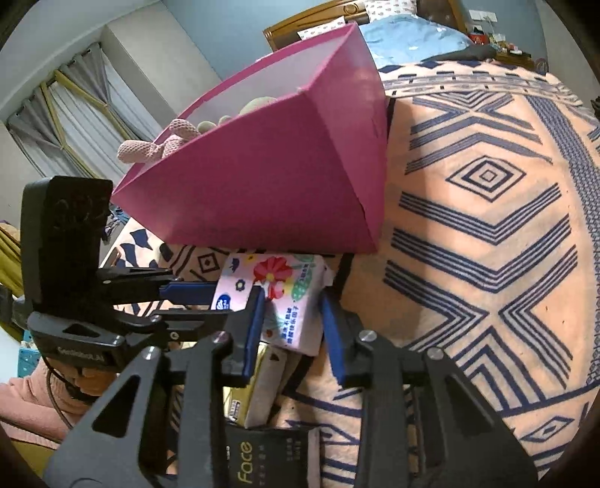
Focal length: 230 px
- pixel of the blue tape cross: not visible
- more distant of the surface at (178,68) / the magenta box located at (269,179): the surface at (178,68)
- camera range to the pink flowered tissue pack: 0.122 m
- less depth (the cream-yellow tissue pack vs the surface at (325,343)): the cream-yellow tissue pack
